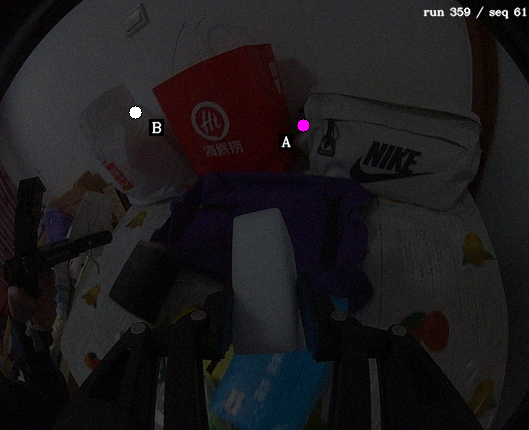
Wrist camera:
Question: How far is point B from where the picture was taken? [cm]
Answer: 33.3 cm

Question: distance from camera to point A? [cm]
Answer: 38.0 cm

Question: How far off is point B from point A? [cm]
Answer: 37.6 cm

